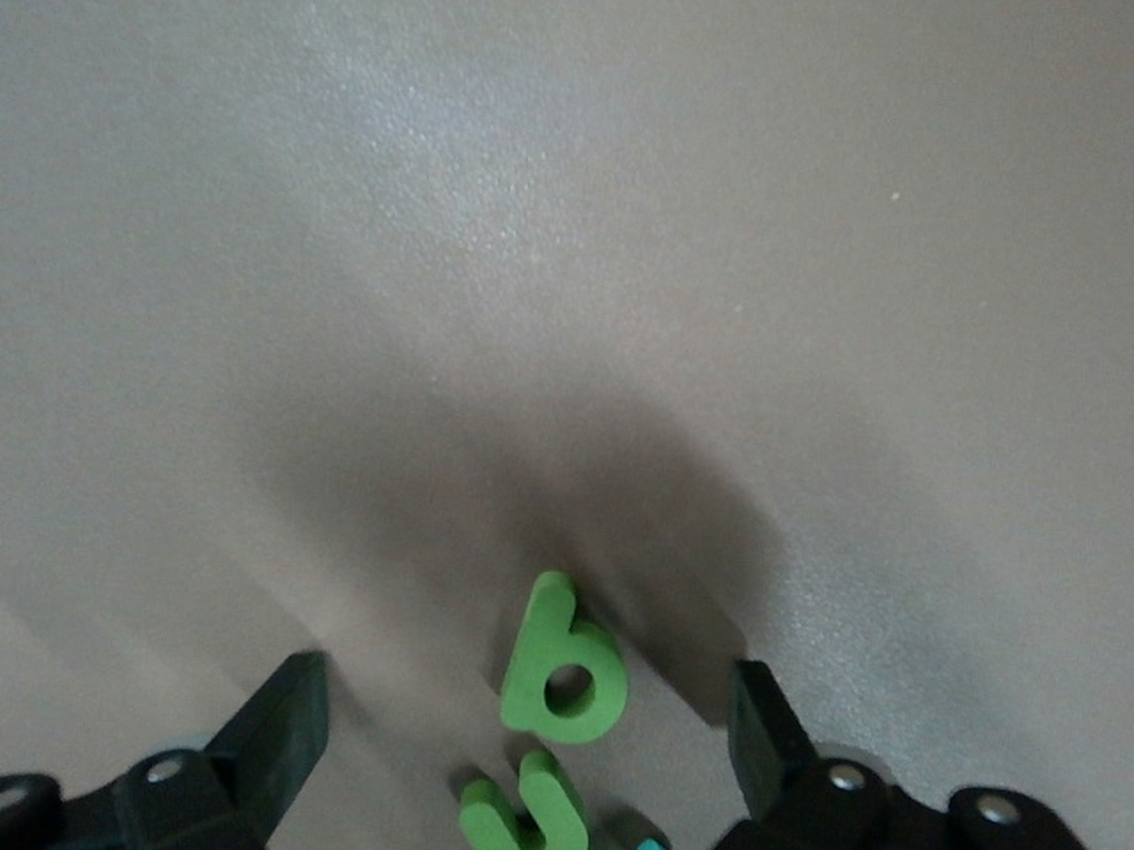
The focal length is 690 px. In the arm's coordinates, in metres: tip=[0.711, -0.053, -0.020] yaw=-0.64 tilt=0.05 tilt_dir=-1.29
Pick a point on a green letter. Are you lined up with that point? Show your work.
Green letter: pixel (562, 664)
Going straight down, the gripper lands at: (529, 692)
Offset right in the picture ≈ 0.008 m
Offset up in the picture ≈ 0.015 m
Picture right, in the arm's axes = (cos(yaw), sin(yaw)) = (cos(-0.64), sin(-0.64)) = (0.802, -0.597)
Picture up, in the arm's axes = (-sin(yaw), cos(yaw)) = (0.597, 0.802)
Move = offset right × picture right + offset up × picture up = 0.008 × (0.802, -0.597) + 0.015 × (0.597, 0.802) = (0.015, 0.007) m
Target = tip + move = (0.711, -0.053) + (0.015, 0.007) = (0.726, -0.046) m
Length of the move = √(0.015² + 0.007²) = 0.017 m
Lined up (within 0.02 m)? 0.017 < 0.02, so yes
